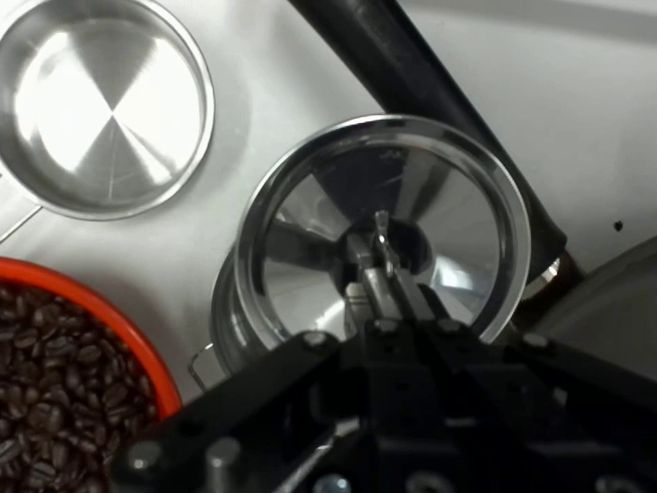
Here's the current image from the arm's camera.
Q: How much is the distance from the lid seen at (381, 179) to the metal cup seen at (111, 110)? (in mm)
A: My estimate is 139mm.
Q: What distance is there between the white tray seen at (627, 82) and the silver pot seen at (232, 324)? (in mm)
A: 229mm or so.
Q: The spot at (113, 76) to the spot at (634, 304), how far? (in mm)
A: Somewhere around 283mm.
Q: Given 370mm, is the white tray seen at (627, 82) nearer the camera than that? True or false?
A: true
